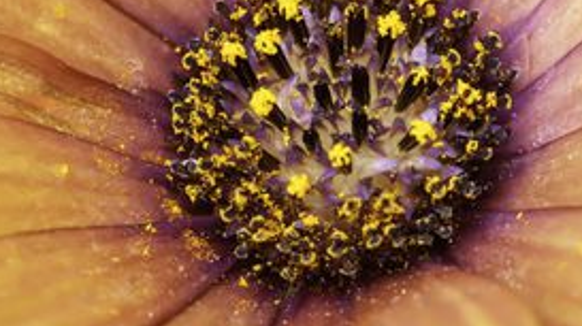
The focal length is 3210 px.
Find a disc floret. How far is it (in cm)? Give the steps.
Pixel: (335, 120)
Edge pixels: (190, 209), (497, 35)
Size in pixels = sqrt((497 - 190)^2 + (209 - 35)^2) = 353 px
Actual size: about 1.6 cm
Depth = focal length * actual size / size in pixels = 3210 * 1.6 / 353 = 14.5 cm
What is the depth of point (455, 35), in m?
0.148
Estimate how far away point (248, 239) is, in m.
0.143
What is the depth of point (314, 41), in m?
0.154
